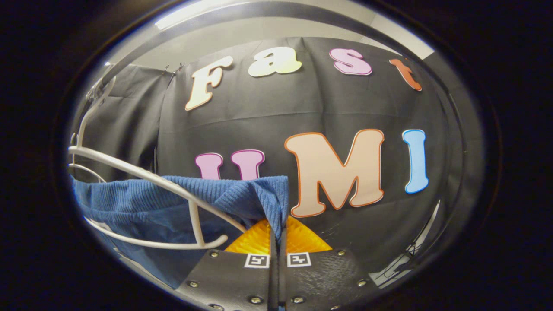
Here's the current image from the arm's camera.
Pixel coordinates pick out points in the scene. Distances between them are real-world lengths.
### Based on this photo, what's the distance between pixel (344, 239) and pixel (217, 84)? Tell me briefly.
About 92.9 centimeters.

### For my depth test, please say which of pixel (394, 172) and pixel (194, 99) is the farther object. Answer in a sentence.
That would be pixel (194, 99).

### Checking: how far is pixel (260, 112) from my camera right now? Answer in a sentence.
The camera is 45.9 centimeters from pixel (260, 112).

